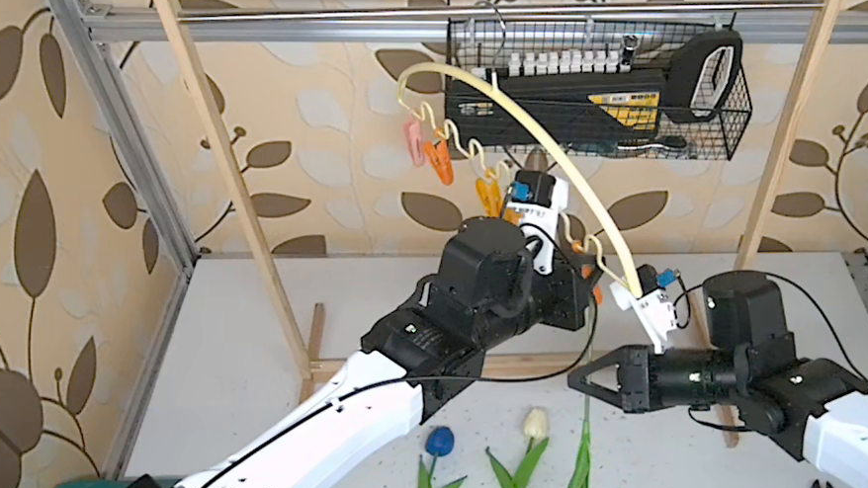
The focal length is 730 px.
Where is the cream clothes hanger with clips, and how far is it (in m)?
(587, 241), 0.710 m
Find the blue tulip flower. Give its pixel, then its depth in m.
(440, 440), 0.979 m
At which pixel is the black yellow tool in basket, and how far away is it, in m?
(643, 114), 0.847 m
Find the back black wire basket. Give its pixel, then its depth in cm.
(557, 74), 84.5 cm
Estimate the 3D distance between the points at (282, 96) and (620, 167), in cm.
51.3
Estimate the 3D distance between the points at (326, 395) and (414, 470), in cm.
46.4
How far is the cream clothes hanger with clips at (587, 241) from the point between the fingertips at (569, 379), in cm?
15.8
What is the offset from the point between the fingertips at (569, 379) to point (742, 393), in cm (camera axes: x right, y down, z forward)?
13.5, 0.2, -14.6
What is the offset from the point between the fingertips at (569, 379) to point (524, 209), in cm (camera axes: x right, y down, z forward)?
-5.4, -16.4, -11.3
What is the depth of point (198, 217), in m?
1.207
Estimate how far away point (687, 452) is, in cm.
100.4
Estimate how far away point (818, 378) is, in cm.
61.3
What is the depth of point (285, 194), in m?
1.172
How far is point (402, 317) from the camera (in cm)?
59.4
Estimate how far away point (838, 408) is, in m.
0.581
